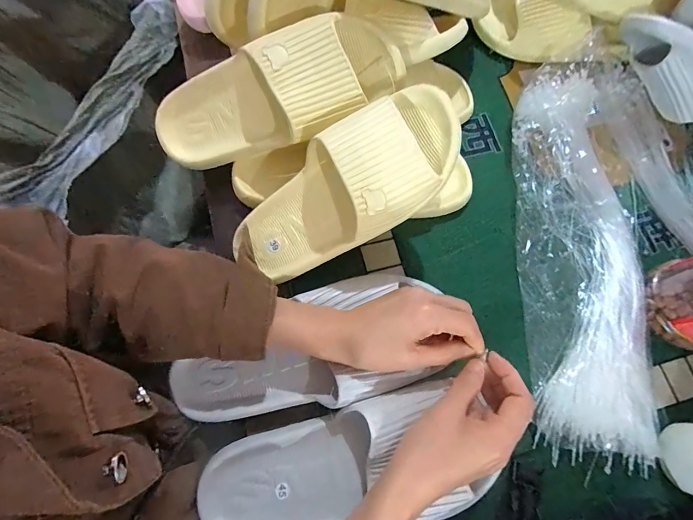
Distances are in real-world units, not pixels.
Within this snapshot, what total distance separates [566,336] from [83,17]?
3.334ft

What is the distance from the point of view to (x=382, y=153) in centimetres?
31.6

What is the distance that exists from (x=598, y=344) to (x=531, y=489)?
0.510 ft

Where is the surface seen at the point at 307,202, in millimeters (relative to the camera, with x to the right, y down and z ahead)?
(-39, -56, 371)

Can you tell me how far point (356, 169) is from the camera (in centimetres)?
31.1

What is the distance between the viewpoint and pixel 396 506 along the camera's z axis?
27.0cm

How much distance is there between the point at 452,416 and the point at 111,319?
0.269 meters

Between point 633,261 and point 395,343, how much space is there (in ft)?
1.005

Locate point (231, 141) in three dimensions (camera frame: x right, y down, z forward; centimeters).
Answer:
(-12.0, -12.4, 39.8)

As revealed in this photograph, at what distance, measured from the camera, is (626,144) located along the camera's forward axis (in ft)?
1.520

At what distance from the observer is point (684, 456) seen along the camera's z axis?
0.348 metres

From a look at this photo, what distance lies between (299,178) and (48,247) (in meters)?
0.206

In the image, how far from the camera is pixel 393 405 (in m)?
0.321

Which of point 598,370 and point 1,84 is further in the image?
point 1,84

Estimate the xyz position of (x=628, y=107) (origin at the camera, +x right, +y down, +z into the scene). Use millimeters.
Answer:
(360, -195, 485)

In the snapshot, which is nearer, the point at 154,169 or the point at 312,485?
the point at 312,485

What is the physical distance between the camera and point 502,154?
0.469 m

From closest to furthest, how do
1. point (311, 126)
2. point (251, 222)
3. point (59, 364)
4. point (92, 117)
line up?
point (59, 364)
point (311, 126)
point (251, 222)
point (92, 117)

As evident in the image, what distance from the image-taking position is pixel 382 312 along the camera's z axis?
314 millimetres

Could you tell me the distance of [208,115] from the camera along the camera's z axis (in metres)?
0.396

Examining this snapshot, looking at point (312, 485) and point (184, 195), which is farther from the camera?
point (184, 195)

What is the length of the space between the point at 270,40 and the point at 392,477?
378mm

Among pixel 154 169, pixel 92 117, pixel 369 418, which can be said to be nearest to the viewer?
pixel 369 418
